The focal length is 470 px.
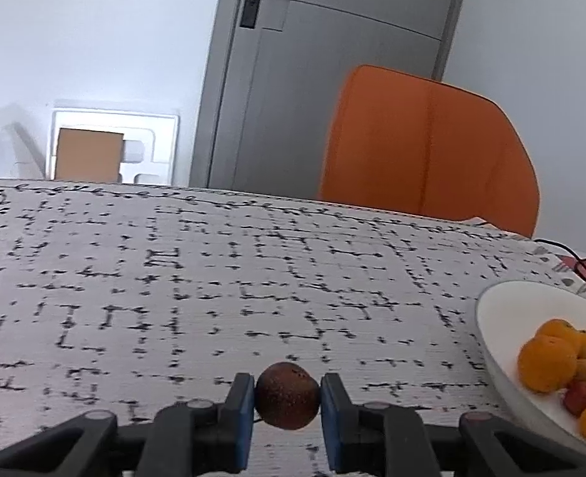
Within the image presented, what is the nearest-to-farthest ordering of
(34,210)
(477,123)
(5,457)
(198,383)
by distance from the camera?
(5,457) < (198,383) < (34,210) < (477,123)

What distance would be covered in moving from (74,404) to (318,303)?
18.0cm

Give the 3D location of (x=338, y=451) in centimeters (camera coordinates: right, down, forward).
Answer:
(1.0, 4.6, 9.3)

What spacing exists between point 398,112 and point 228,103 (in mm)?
949

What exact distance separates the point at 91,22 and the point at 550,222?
1.542 metres

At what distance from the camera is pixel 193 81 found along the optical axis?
1525mm

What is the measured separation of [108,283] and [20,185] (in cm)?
20.4

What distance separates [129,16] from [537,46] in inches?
50.88

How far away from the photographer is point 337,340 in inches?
11.26

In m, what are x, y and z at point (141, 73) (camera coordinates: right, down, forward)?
(-0.514, -0.571, 1.472)

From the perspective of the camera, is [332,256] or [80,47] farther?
[80,47]

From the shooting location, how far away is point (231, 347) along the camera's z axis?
0.259 meters

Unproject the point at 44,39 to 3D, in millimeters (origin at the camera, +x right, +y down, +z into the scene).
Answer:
(-846, -700, 1332)

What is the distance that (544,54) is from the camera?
1138 mm

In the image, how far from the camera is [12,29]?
1282 millimetres

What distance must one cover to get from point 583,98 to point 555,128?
5.18 inches

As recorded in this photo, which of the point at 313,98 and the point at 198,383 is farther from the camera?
the point at 313,98

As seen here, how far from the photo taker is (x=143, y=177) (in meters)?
1.599

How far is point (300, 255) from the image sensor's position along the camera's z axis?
15.04 inches

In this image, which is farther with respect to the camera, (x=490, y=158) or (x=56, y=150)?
(x=56, y=150)

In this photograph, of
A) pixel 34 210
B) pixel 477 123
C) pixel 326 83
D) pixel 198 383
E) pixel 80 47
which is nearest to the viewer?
pixel 198 383

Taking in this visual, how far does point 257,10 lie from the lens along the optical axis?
4.751 feet

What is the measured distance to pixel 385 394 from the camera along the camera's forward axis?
0.254 metres
